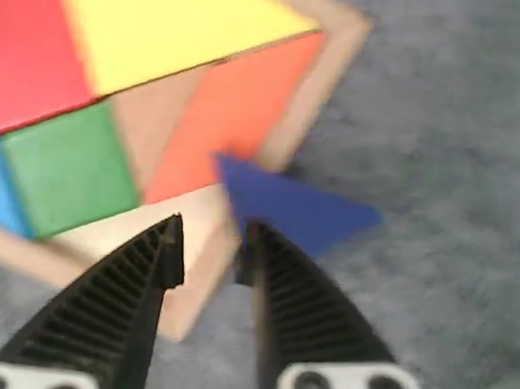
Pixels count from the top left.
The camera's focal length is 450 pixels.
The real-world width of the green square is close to 1.5 inches.
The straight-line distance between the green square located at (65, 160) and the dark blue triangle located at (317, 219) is 3.3 inches.
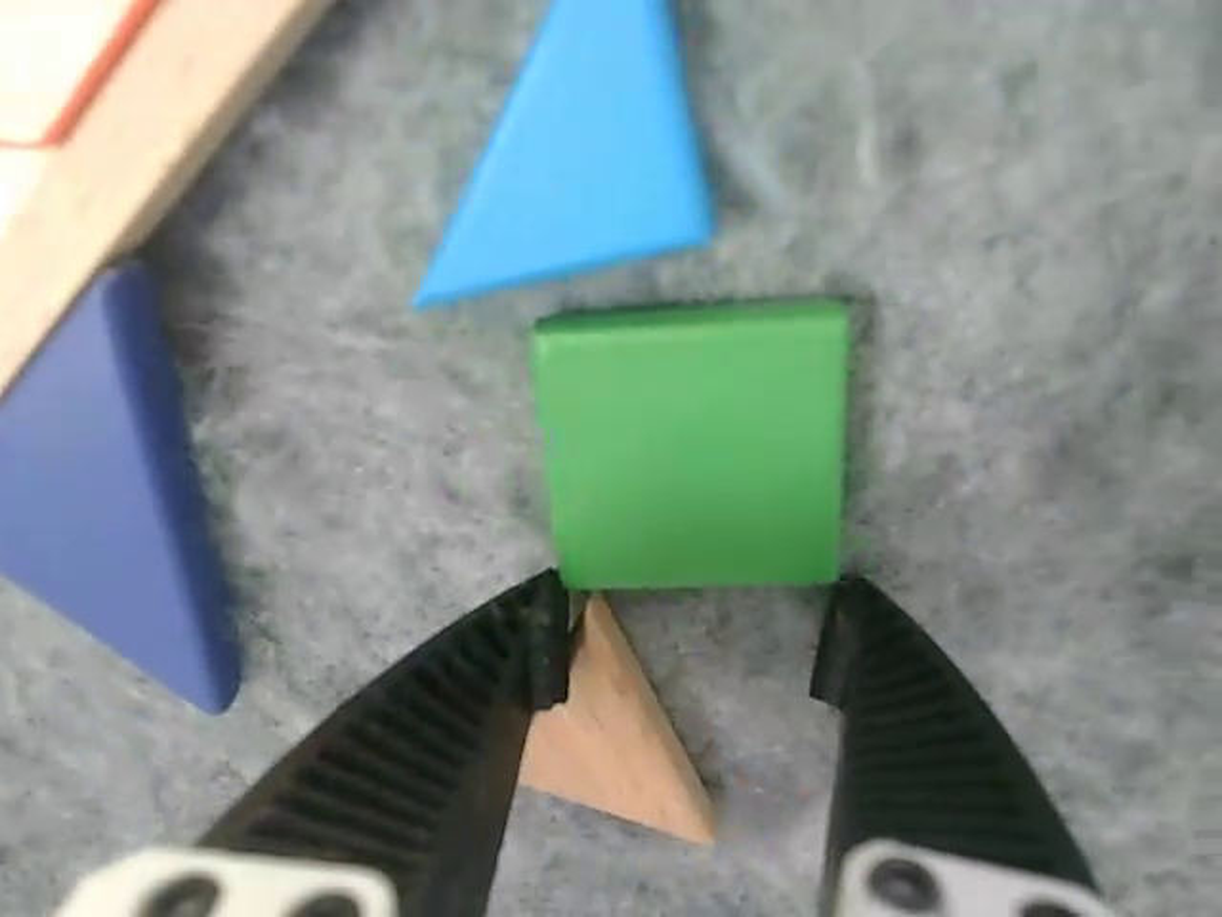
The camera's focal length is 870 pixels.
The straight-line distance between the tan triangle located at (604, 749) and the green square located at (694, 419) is 2.2 inches.
